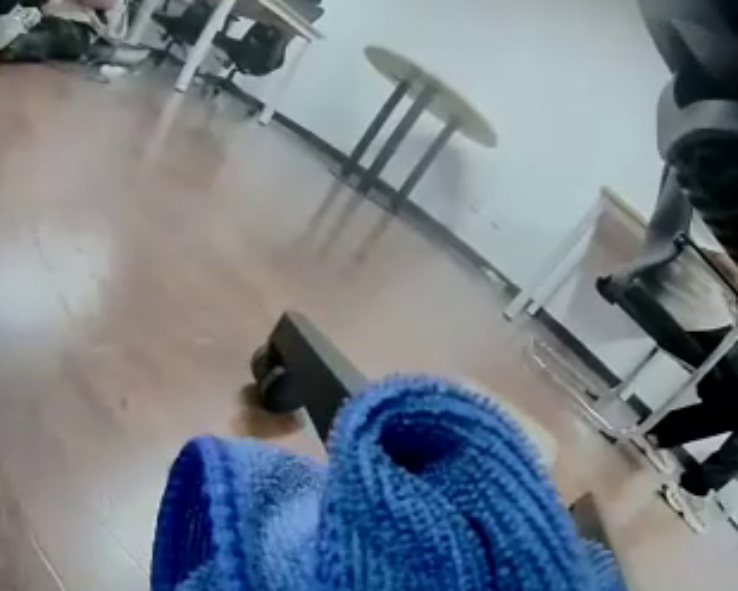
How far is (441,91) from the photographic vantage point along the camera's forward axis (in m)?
2.08

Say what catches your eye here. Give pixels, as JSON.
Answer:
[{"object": "blue knit cloth", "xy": [398, 568]}]

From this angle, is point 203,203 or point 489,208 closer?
point 203,203

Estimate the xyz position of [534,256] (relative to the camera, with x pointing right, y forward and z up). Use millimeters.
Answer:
(1135, 2408, 319)

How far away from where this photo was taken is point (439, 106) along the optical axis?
2286mm

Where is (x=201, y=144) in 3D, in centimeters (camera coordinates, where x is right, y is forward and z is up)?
(-57.4, 123.9, 53.3)

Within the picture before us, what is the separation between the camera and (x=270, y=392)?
0.32 meters

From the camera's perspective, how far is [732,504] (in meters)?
1.44

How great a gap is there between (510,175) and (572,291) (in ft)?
3.03

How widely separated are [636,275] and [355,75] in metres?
2.57

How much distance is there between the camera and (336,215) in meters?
1.35

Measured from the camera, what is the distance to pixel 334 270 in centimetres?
84.6

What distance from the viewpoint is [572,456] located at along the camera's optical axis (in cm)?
68.6

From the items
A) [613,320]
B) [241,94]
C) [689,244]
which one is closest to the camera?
[689,244]

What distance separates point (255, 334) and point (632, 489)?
100.3cm

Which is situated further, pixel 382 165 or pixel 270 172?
pixel 382 165

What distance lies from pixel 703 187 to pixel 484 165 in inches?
100.67

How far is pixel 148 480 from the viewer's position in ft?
0.71
